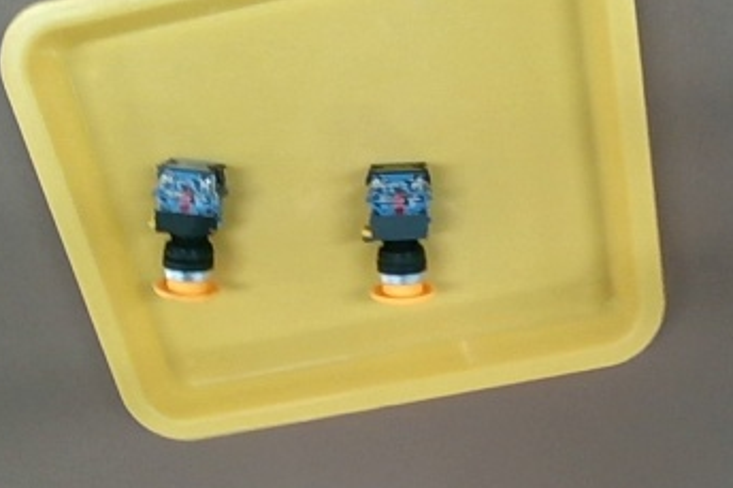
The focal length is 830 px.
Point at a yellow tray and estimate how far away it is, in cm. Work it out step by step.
Pixel: (459, 41)
Opposite edges: (62, 238), (645, 112)
Apparent size = sqrt((645 - 62)^2 + (238 - 112)^2) = 596 px
True size: about 33.1 cm
Distance = focal length * true size / apparent size = 830 * 33.1 / 596 = 46.1 cm
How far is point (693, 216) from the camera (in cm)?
49.1
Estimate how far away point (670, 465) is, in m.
0.556
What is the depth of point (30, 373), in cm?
53.4
